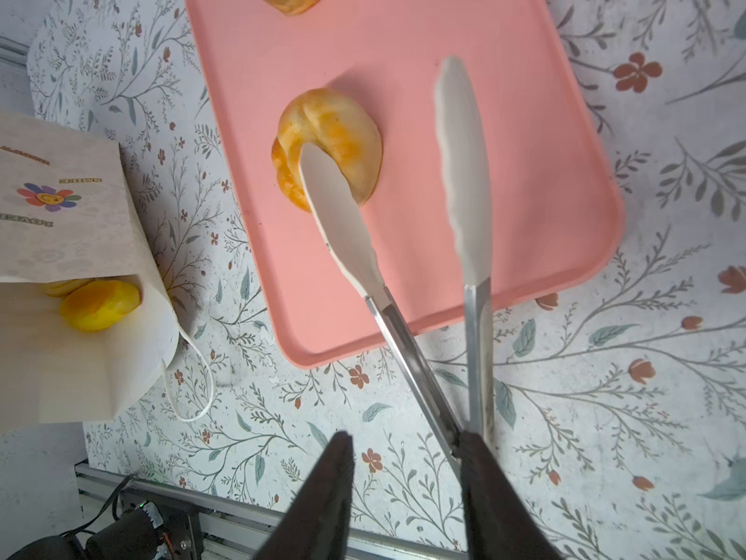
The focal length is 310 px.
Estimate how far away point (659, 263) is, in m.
0.158
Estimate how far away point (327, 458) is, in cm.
8.0
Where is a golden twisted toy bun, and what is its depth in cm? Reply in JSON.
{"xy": [337, 131], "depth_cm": 19.4}
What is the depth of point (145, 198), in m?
0.397
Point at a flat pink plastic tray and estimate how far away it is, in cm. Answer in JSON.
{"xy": [544, 194], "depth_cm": 17.8}
